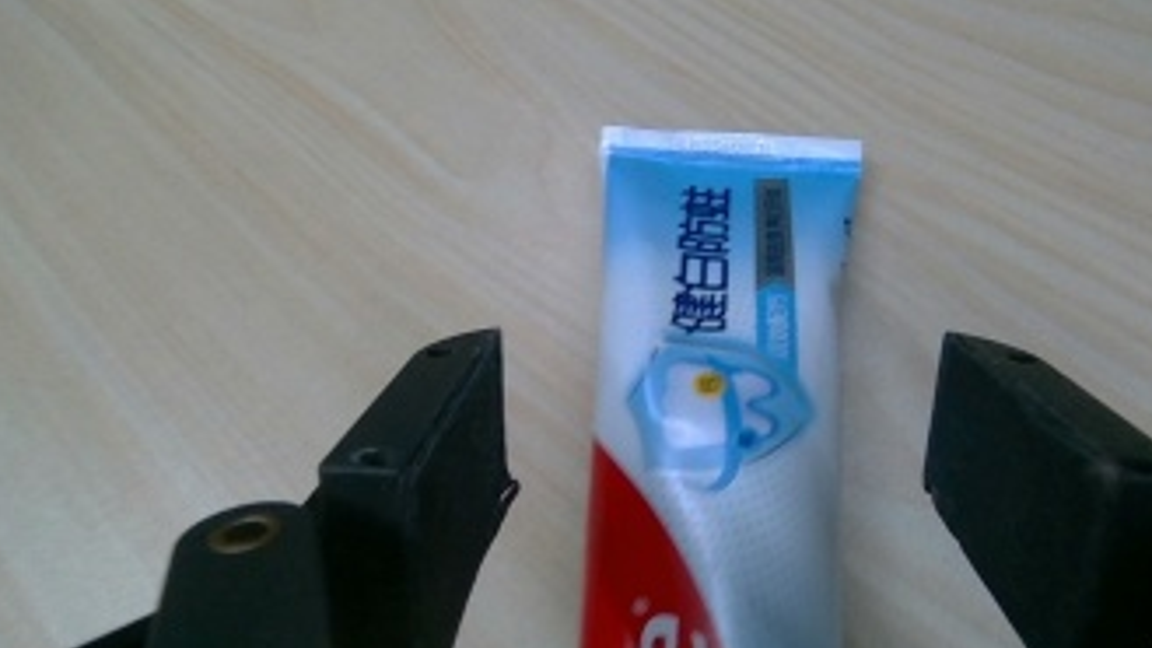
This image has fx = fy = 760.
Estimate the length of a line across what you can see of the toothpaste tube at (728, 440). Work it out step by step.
Actual size ≈ 4.1 cm
Edge pixels: (596, 435), (834, 444)
Apparent size = √((834 - 596)² + (444 - 435)²) = 238 px
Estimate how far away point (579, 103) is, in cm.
19.4
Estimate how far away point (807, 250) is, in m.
0.15
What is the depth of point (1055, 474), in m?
0.07
